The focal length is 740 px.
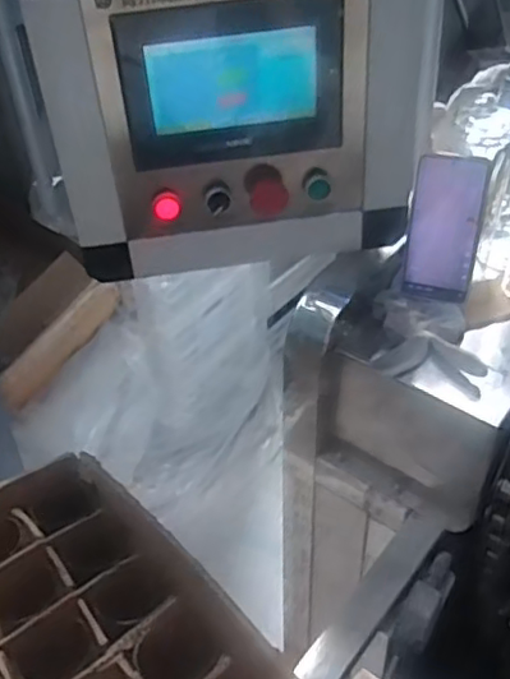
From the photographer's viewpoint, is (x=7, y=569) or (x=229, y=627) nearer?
(x=229, y=627)

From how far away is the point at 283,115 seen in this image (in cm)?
71.2

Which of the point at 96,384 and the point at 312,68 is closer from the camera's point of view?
the point at 312,68

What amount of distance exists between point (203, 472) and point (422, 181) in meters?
1.467

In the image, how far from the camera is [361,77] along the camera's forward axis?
0.706 meters

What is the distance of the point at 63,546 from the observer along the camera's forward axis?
0.709 metres

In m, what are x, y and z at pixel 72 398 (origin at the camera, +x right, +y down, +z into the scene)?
(-0.428, 0.139, 1.715)

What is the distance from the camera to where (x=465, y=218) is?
80.6 cm

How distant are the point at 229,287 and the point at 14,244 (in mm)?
590

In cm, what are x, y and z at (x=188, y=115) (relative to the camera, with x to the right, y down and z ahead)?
(-6.4, -21.6, 70.0)

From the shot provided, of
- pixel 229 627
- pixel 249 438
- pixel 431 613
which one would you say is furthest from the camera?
pixel 249 438

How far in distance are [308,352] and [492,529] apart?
0.269m

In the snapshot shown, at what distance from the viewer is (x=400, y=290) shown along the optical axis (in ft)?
2.814

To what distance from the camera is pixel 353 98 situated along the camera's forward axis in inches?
28.28

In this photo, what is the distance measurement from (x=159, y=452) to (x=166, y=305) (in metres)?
0.500

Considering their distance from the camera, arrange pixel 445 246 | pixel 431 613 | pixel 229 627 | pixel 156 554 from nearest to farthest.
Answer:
pixel 229 627, pixel 156 554, pixel 431 613, pixel 445 246

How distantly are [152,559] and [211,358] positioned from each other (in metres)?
1.448

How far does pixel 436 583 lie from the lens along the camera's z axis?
30.79 inches

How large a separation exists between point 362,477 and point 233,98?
451 mm

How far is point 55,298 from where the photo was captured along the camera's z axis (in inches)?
69.27

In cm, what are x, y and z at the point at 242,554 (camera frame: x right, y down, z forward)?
(-3.3, 54.2, 187.5)

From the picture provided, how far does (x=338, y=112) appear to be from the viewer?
71.6 centimetres
